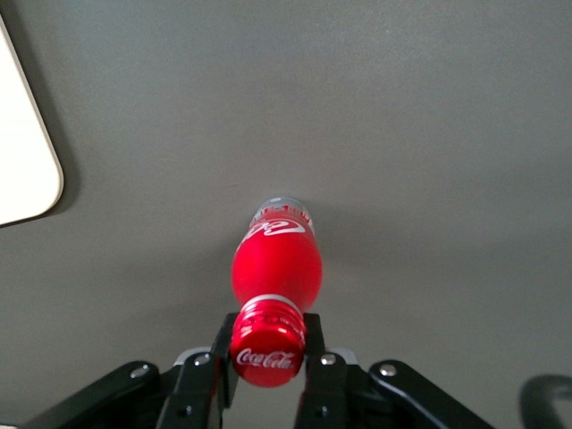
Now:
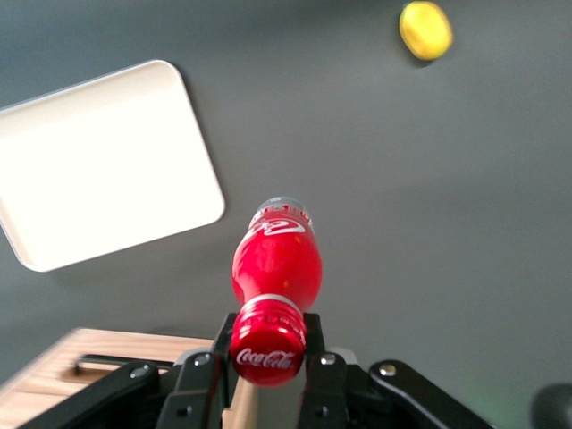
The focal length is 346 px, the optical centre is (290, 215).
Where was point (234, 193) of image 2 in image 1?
[84, 153]
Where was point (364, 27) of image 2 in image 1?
out of view
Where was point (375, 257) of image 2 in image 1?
[363, 293]
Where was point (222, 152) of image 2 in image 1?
[54, 64]
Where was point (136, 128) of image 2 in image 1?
out of view
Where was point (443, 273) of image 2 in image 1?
[488, 327]
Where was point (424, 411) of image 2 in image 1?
on the gripper
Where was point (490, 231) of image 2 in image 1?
out of view
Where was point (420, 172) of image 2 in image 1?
[459, 127]
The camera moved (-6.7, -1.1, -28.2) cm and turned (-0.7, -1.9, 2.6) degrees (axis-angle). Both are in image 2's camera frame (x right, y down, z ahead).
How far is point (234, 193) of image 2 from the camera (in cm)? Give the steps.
Same point in image 1: (84, 153)
Lens distortion: small
Corrected for the turn = (84, 153) rotated by (0.7, 1.9, -2.6) degrees = (96, 159)
Shift in x = 96 - 234 = -138 px
Pixels from centre = 96 - 290 = -194 px
Depth = (focal length * move right - pixels from centre * move ahead) / shift = (346 * (-6.7) - (-194) * (-28.2)) / (-138) = (-2318.2 - 5470.8) / (-138) = -7789 / (-138) = 56.4 cm
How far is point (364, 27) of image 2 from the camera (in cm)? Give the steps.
Same point in image 1: out of view, so can't triangulate
Depth by eye: about 50.3 cm
